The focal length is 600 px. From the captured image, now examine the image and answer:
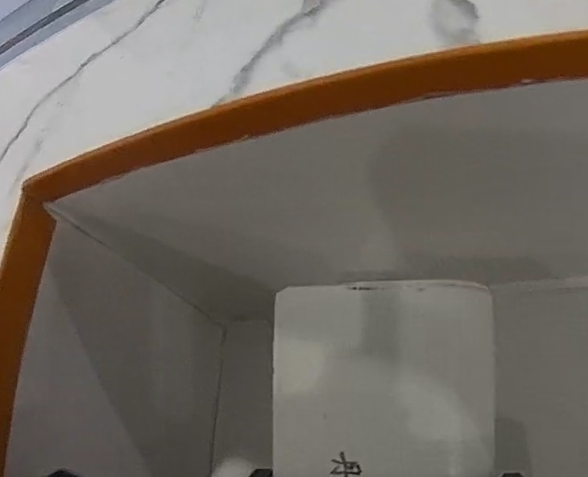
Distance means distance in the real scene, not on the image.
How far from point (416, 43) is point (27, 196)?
19.8cm

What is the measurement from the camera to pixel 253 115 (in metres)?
0.142

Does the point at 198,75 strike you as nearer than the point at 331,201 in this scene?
No

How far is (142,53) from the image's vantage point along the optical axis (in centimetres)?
39.7

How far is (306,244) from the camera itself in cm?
19.4

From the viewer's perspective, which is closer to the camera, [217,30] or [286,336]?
[286,336]

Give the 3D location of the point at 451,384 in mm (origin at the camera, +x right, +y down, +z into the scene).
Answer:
(34, 31, 125)

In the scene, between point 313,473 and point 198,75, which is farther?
point 198,75

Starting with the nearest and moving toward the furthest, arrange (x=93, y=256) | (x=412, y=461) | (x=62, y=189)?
(x=412, y=461) → (x=62, y=189) → (x=93, y=256)

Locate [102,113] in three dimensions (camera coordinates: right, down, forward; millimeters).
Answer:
(-128, -86, 383)

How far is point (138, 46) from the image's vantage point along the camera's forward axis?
405 millimetres

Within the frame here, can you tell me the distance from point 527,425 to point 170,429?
0.409 ft

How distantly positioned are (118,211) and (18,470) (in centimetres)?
7.9

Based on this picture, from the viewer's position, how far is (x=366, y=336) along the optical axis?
133mm

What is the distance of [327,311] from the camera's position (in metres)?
0.138

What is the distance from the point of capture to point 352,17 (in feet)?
1.035

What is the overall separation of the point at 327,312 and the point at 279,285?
0.270 feet

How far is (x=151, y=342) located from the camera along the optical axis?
0.679 feet

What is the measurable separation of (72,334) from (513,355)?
0.143 metres

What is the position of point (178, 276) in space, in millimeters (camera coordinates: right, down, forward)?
(-41, 13, 212)

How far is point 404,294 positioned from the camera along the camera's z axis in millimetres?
135

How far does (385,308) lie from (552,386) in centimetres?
8.4

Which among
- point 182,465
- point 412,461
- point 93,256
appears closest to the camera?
point 412,461
